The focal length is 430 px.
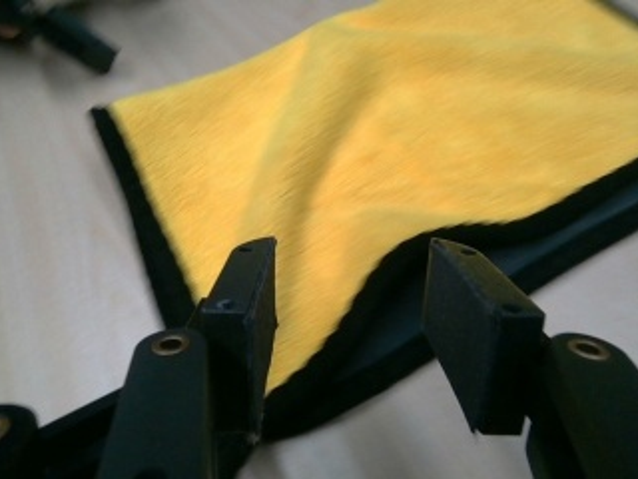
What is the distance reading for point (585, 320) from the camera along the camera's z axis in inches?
6.35

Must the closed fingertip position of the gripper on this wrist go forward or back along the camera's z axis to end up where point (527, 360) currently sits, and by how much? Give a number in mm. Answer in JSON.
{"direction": "back", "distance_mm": 41}

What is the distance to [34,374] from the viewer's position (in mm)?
168

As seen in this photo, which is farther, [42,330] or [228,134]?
[228,134]

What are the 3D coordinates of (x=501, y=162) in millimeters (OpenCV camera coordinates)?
(84, -35, 202)

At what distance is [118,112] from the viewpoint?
0.781ft

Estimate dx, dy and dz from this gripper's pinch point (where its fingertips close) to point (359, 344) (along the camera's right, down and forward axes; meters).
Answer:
(0.009, 0.033, 0.051)

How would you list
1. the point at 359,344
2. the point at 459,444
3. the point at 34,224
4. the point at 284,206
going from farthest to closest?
the point at 34,224 → the point at 284,206 → the point at 359,344 → the point at 459,444

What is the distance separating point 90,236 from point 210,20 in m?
0.186

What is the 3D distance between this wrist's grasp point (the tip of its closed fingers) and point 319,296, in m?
0.063

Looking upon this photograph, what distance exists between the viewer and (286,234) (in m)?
0.186

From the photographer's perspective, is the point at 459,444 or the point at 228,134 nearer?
the point at 459,444

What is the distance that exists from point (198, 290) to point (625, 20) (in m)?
0.280

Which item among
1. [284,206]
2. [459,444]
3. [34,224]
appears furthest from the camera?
[34,224]

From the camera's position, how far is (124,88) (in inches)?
10.60

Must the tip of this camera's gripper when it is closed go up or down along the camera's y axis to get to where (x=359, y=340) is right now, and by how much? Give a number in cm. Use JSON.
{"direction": "down", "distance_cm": 3.1}

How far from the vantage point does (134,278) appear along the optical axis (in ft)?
0.622

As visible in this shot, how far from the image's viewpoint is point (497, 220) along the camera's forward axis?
0.185 m

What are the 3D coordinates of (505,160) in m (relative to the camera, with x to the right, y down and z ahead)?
(0.086, -0.036, 0.202)

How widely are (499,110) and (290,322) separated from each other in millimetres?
150

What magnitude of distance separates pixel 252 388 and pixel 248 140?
16.5 cm

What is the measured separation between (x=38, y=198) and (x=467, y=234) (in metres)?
0.213

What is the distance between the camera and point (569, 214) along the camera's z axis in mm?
185

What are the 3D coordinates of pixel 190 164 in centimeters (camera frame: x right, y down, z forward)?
(-6.5, -3.8, 21.8)

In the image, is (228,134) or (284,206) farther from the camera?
(228,134)

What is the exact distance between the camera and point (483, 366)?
0.244ft

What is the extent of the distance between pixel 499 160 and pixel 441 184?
0.101ft
